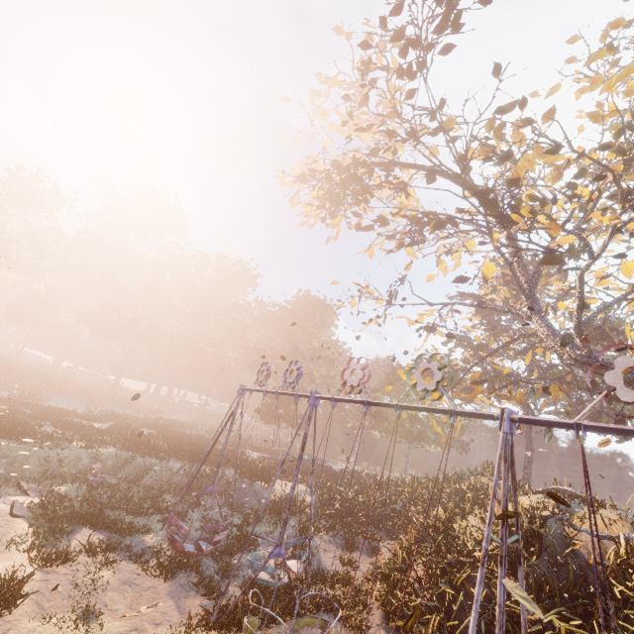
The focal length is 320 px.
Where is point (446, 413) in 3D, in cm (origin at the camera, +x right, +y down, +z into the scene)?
(270, 201, 661)

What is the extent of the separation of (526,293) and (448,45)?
40.9 feet

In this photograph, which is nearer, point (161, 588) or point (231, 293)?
point (161, 588)

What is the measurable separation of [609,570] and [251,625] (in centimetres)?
1001

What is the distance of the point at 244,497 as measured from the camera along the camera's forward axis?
18547 mm

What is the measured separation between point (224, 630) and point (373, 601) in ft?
17.6

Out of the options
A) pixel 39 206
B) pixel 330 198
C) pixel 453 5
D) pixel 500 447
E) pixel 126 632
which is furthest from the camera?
pixel 39 206

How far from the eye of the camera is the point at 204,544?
1193 cm

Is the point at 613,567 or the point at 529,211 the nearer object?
the point at 613,567

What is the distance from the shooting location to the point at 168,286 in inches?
2515

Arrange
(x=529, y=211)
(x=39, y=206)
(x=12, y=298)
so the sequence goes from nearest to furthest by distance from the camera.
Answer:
(x=529, y=211)
(x=39, y=206)
(x=12, y=298)

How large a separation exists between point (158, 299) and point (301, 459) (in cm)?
5766

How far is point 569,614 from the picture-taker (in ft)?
27.4

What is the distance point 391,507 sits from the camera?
21.9 metres

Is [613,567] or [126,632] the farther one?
[613,567]

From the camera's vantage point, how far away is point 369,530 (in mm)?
18141

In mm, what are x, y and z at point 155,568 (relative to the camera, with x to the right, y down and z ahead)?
(-5177, 8027, 10133)

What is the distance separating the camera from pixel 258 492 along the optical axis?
18859mm

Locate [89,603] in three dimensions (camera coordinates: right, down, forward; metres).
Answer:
(-5.62, 7.09, 7.84)

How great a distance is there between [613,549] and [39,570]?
16.1 m

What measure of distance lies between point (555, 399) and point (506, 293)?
2214 cm

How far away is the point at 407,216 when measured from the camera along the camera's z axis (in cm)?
1861

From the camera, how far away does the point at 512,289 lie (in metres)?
39.2
